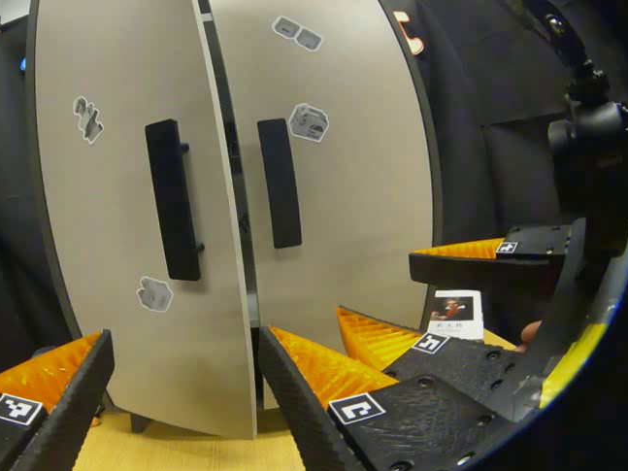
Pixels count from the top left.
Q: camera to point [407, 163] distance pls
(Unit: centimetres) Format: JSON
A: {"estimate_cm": 40.3}
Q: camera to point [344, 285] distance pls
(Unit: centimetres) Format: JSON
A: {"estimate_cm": 42.2}
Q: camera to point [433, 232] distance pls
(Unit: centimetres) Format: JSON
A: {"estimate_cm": 43.3}
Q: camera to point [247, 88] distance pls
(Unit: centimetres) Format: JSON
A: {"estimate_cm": 33.4}
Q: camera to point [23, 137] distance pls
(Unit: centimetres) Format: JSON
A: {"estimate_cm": 65.7}
